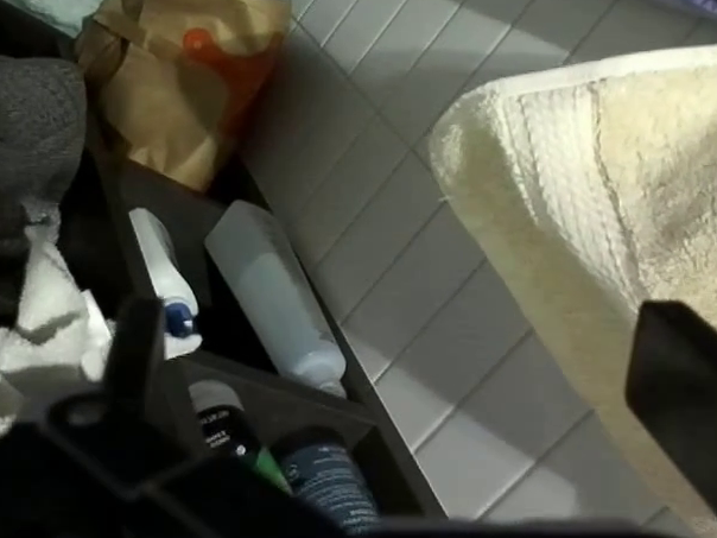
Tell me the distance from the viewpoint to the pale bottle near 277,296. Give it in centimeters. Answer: 73.0
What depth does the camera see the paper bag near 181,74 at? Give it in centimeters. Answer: 81.4
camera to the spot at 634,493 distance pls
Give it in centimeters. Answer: 54.2
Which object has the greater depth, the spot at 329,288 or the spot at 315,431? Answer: spot at 329,288
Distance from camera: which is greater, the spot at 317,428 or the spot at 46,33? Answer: spot at 46,33
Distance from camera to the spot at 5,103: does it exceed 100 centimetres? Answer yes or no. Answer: No
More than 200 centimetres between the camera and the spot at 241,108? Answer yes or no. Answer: No
